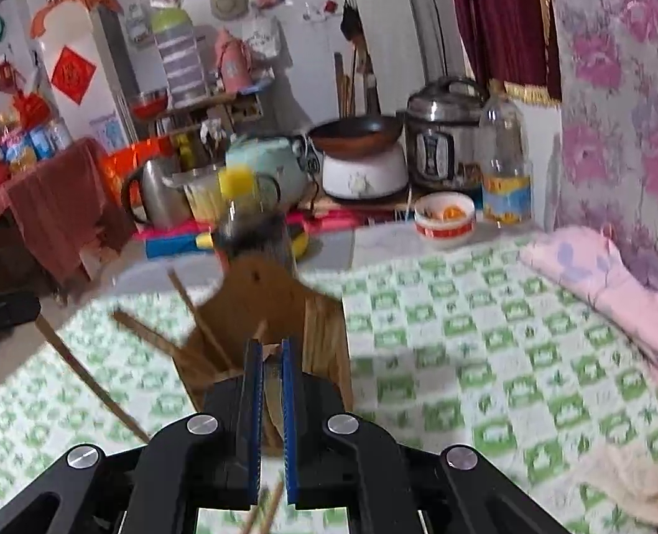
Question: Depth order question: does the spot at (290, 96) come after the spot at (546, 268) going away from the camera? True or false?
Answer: True

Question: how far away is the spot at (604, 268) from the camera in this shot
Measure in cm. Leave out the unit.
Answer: 43.3

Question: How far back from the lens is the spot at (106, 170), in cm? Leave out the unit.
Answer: 190.8

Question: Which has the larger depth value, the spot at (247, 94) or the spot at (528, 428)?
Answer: spot at (247, 94)

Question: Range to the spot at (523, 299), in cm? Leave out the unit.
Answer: 50.4

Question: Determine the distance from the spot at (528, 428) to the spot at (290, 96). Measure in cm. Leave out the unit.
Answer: 235.7

